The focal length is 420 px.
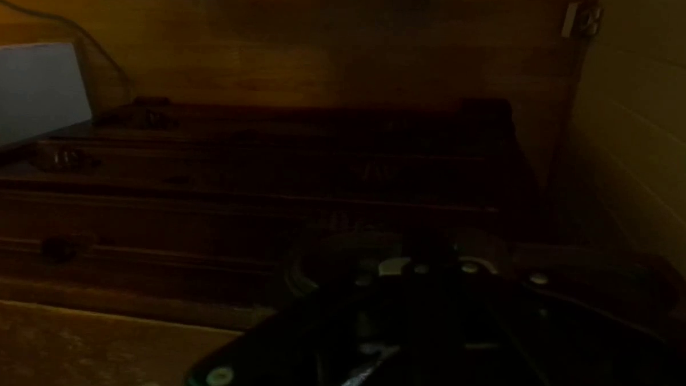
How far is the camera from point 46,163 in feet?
2.29

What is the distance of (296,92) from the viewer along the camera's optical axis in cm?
113.7

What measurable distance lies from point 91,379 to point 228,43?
0.96 metres

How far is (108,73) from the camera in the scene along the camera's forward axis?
4.180ft

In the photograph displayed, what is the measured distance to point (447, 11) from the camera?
97.1cm

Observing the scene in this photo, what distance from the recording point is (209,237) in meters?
0.42

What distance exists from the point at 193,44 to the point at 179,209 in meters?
0.83

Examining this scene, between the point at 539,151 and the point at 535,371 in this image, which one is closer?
the point at 535,371

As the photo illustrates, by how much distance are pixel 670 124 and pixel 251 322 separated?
22.94 inches

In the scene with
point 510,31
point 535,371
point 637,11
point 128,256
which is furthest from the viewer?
point 510,31

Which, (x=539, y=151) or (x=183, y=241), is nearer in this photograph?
(x=183, y=241)

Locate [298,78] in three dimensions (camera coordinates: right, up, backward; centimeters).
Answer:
(-11.8, 30.4, -112.2)

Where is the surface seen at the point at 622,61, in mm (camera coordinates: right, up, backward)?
(477, 225, -713)

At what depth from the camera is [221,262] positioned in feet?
1.23

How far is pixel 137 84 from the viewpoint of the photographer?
1262 mm

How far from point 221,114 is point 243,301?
0.77 m

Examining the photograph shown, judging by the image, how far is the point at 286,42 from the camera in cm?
109.2

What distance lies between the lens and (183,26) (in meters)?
1.15

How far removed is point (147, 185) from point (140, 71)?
0.83 metres

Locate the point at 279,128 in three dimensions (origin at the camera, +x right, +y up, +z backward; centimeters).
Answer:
(-12.3, 12.4, -81.5)

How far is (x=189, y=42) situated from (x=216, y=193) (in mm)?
798

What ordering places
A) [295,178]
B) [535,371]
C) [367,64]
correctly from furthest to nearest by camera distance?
1. [367,64]
2. [295,178]
3. [535,371]

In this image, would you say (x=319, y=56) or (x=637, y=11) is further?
(x=319, y=56)
